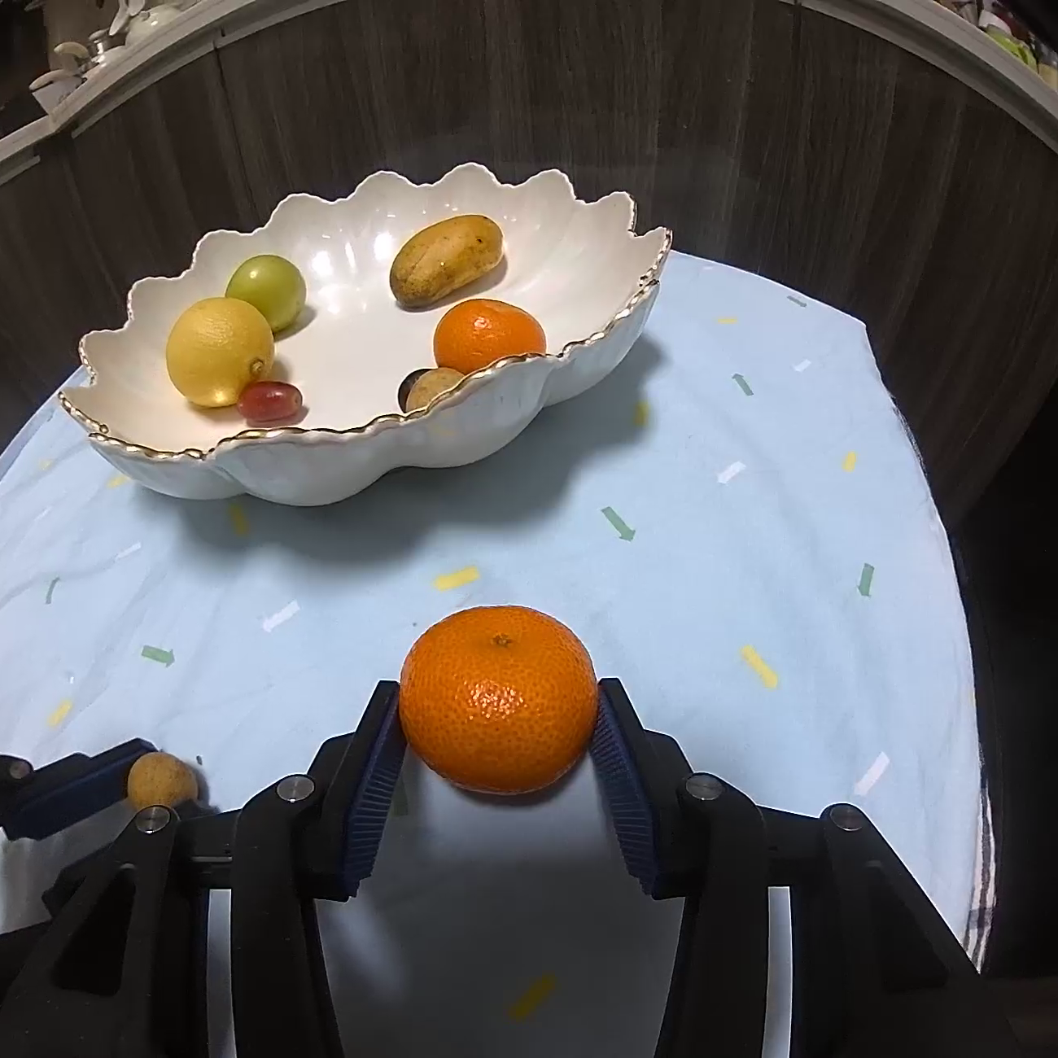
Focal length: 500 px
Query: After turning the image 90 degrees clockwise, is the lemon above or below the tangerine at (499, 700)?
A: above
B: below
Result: A: above
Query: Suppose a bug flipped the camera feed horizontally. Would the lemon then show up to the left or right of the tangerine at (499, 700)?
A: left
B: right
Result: B: right
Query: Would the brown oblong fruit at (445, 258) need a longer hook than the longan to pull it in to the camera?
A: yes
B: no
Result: A: yes
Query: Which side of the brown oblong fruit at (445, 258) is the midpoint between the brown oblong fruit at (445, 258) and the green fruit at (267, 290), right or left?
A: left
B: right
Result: A: left
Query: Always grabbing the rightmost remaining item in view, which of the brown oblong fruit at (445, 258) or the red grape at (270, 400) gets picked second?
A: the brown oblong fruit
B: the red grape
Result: B: the red grape
